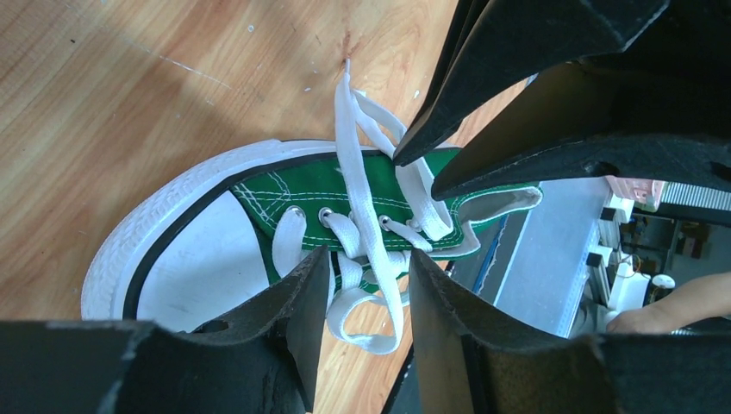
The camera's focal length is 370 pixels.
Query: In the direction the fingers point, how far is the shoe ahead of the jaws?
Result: 2.0 cm
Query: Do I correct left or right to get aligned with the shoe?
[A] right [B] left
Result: [B] left
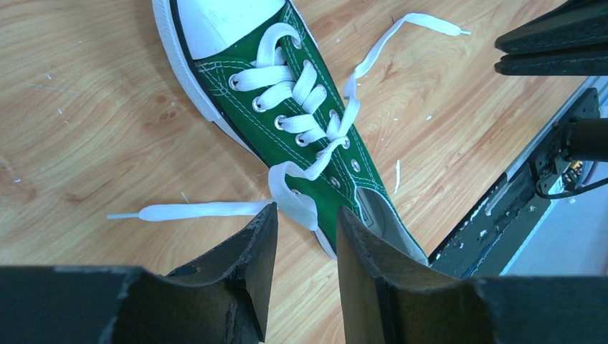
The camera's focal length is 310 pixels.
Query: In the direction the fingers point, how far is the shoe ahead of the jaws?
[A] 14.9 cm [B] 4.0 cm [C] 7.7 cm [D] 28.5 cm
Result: [C] 7.7 cm
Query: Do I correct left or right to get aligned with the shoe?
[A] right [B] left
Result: [B] left
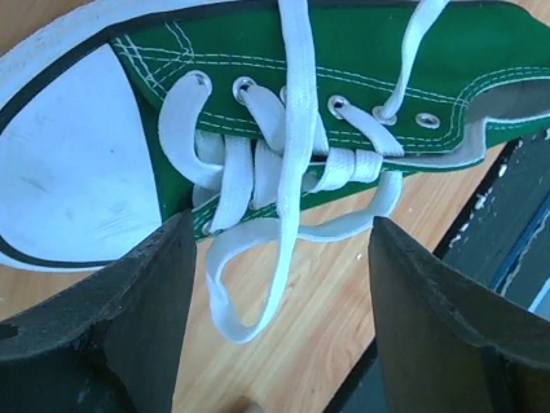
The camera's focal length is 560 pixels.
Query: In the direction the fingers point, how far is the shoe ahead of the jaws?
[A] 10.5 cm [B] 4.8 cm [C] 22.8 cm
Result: [B] 4.8 cm
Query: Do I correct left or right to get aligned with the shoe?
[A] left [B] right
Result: [A] left
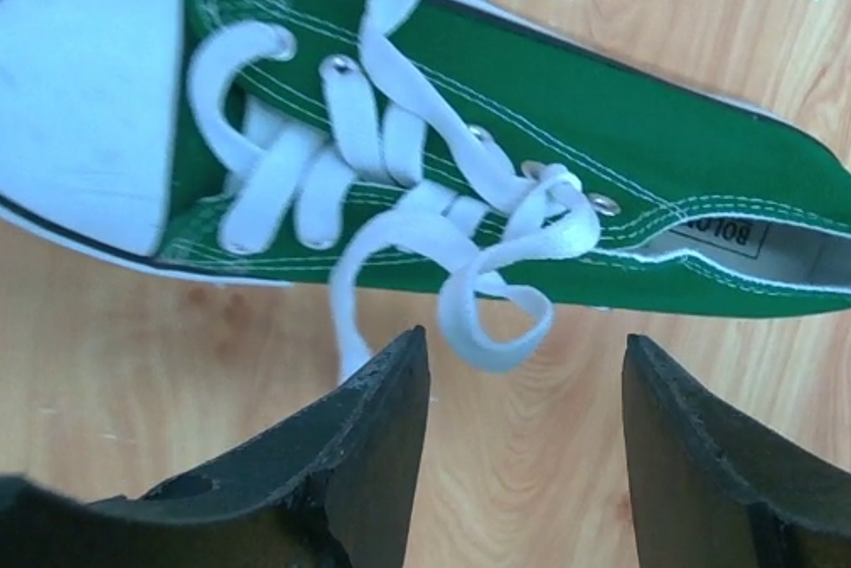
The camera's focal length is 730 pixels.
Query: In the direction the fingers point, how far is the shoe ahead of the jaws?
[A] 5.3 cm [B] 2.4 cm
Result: [A] 5.3 cm
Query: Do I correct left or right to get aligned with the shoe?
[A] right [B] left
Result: [B] left
